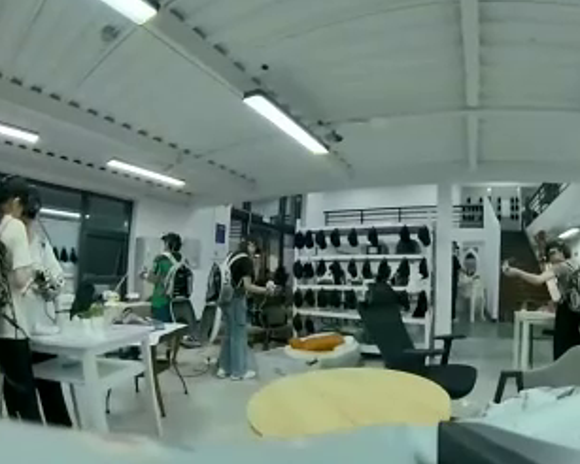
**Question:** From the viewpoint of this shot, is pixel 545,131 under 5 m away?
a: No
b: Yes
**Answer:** b: Yes

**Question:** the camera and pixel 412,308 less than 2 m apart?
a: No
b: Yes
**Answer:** a: No

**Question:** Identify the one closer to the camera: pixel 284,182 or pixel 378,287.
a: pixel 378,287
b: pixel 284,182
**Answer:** a: pixel 378,287

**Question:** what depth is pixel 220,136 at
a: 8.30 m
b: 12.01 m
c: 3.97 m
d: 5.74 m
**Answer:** c: 3.97 m

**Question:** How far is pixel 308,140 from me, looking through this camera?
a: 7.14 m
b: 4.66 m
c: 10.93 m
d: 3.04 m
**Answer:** d: 3.04 m

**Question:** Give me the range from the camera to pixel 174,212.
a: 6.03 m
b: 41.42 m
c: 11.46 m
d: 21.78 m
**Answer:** a: 6.03 m

